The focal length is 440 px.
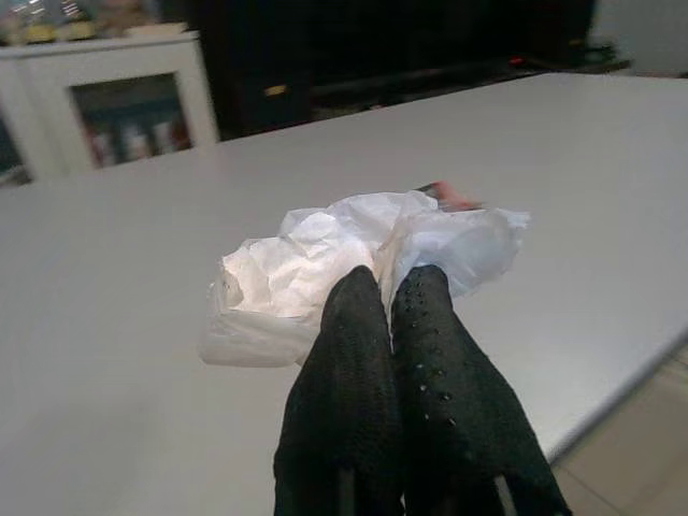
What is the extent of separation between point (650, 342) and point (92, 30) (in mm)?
1439

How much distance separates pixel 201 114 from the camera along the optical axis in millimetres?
1193

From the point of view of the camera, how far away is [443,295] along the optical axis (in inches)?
3.23

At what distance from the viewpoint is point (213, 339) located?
0.394ft

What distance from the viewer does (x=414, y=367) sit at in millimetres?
67

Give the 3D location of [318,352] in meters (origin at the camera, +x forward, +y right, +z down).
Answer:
(0.071, -0.004, 0.015)

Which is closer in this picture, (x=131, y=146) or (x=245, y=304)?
(x=245, y=304)

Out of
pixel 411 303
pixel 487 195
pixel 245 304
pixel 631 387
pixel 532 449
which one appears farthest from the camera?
pixel 487 195

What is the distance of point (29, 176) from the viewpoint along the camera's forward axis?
40.57 inches

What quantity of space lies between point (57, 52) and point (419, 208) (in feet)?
3.762

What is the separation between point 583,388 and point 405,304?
0.653 feet

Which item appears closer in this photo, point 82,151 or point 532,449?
point 532,449

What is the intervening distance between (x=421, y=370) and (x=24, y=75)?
1195mm

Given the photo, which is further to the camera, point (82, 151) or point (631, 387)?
point (82, 151)

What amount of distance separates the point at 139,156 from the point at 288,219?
1.205 metres

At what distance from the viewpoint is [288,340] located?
0.117 metres

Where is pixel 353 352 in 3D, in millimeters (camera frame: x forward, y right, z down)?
(67, 1, 14)

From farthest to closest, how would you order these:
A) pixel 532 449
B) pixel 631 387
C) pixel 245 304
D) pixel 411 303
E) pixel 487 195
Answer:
pixel 487 195, pixel 631 387, pixel 245 304, pixel 411 303, pixel 532 449

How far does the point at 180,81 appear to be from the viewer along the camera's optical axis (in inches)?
44.89

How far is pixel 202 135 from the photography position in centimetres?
121.3

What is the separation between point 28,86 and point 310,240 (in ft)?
3.703

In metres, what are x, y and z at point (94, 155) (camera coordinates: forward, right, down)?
(1.100, -0.614, -0.242)

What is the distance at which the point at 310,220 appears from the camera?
0.132m
